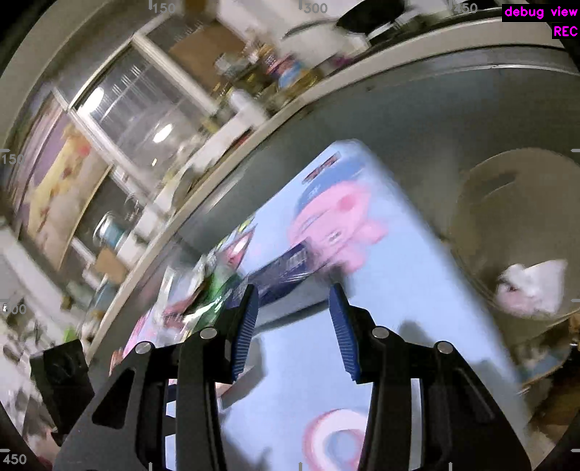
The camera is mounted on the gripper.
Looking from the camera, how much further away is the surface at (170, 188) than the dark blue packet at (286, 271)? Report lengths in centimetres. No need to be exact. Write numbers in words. One hundred centimetres.
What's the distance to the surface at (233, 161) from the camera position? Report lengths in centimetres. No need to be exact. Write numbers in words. Eighty centimetres.
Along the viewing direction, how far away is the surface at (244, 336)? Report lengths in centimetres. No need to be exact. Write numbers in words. Nine centimetres.
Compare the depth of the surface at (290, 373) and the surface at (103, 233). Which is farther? The surface at (103, 233).
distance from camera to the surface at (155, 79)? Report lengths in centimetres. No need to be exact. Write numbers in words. One hundred eleven centimetres.
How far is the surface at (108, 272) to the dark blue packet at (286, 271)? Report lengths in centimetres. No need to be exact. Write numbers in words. One hundred sixty-six centimetres.
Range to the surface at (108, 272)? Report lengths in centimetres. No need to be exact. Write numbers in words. One hundred nineteen centimetres.
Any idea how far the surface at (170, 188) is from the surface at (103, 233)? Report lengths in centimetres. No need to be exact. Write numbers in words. Sixty-one centimetres.
